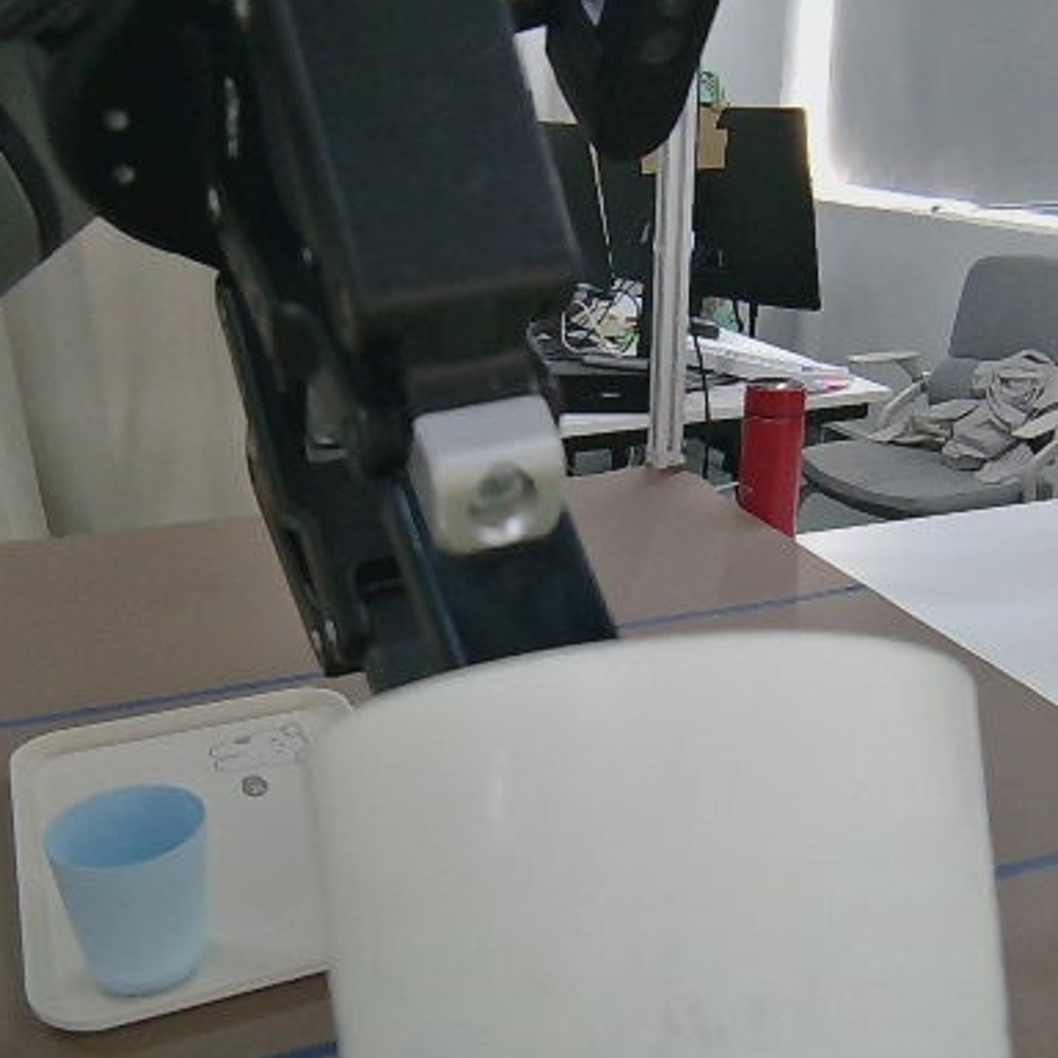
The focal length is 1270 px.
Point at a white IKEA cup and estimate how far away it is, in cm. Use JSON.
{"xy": [665, 905], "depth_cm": 12.1}
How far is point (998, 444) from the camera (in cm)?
288.3
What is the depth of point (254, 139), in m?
0.212
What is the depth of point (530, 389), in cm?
19.7
